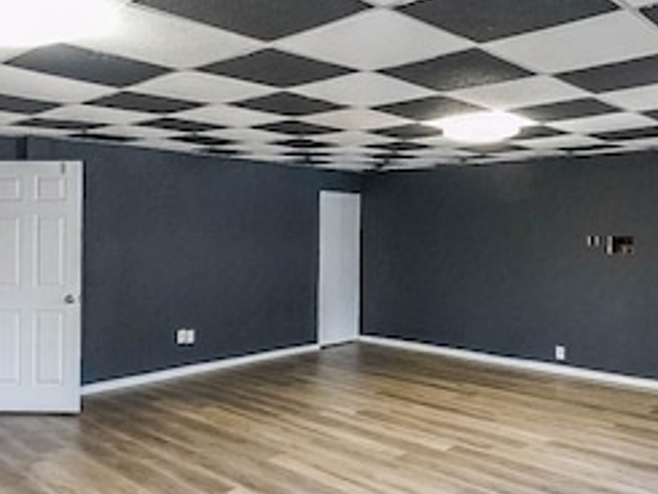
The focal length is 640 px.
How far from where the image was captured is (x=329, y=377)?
21.2ft

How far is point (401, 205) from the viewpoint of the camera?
8.03 m

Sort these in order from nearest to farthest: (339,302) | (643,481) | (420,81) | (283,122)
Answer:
(420,81), (643,481), (283,122), (339,302)

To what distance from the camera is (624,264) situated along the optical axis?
20.0ft

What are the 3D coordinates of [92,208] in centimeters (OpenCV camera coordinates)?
(-209, -36, 587)

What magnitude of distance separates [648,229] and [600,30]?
4115 mm

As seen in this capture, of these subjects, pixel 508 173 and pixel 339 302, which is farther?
pixel 339 302

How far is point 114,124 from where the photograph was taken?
483 cm

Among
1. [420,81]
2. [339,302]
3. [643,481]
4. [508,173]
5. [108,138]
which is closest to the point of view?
[420,81]

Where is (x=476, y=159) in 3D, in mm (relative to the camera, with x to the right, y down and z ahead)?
(1620, -951, 6846)

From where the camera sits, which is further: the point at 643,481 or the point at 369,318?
the point at 369,318

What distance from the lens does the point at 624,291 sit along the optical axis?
20.0ft

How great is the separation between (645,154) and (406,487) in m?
4.04

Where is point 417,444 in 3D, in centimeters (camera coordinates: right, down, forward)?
(64, 137, 450)

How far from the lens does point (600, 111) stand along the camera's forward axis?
13.1ft

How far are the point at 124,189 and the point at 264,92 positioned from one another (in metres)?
2.98

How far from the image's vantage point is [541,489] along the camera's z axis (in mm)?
3697

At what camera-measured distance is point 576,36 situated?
8.05 feet

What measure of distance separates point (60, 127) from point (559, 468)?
434 centimetres

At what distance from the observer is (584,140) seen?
17.6ft

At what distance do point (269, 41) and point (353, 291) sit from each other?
6.03 m

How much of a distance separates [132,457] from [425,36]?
3.27 meters

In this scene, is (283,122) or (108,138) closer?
(283,122)
